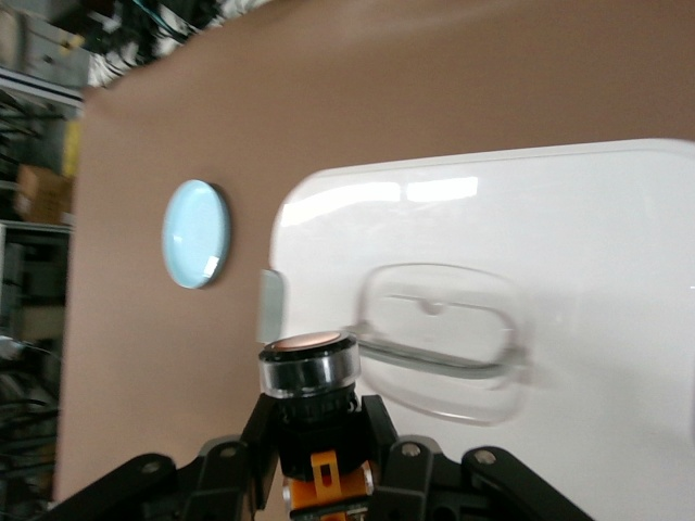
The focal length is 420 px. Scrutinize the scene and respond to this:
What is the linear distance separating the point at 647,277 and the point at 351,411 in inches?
6.40

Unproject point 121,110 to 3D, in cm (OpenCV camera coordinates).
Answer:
(-54.3, -36.0, 98.7)

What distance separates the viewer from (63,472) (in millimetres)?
1143

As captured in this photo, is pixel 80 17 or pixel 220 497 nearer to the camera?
pixel 220 497

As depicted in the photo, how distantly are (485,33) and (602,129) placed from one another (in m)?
0.16

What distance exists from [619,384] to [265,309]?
0.890 feet

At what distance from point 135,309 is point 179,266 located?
0.726ft

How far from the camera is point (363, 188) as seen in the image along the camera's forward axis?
0.32 meters

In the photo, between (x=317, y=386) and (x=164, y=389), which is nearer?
(x=317, y=386)

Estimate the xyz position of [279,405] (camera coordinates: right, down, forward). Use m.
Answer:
(-0.023, 0.048, 0.139)

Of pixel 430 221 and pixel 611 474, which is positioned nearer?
pixel 611 474

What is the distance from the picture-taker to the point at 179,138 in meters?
0.80

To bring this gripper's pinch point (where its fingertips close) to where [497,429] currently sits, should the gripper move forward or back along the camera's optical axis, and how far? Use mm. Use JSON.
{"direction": "forward", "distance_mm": 82}

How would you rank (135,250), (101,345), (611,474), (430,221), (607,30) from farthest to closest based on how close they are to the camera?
(101,345) → (135,250) → (607,30) → (430,221) → (611,474)

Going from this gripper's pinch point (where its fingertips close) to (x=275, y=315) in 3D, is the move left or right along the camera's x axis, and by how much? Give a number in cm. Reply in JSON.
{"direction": "left", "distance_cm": 5.5}

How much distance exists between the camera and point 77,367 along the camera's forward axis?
1.10 meters

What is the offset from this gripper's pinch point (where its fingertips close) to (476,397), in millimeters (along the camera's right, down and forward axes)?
(88, 23, 92)

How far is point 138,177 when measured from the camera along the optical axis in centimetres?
91.3

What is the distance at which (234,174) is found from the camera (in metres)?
0.68

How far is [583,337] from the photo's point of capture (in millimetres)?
219

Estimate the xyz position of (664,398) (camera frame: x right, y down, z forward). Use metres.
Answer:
(0.148, 0.064, 0.196)

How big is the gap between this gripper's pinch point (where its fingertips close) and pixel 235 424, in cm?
55.6

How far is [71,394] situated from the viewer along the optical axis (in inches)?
44.30

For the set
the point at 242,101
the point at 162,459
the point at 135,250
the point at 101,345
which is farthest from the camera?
the point at 101,345

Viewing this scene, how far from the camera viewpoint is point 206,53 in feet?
2.46

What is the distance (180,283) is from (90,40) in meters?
0.74

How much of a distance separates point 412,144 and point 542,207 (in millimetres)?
260
